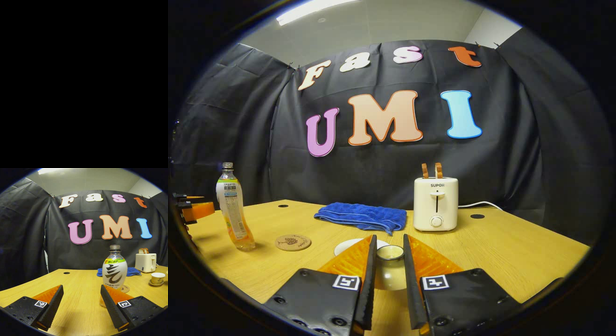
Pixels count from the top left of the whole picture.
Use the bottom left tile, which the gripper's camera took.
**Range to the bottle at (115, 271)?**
Looks like 15 centimetres.

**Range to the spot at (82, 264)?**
Looks like 84 centimetres.

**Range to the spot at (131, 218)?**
Looks like 70 centimetres.

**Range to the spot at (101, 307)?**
Looks like 17 centimetres.

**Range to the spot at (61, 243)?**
Looks like 84 centimetres.

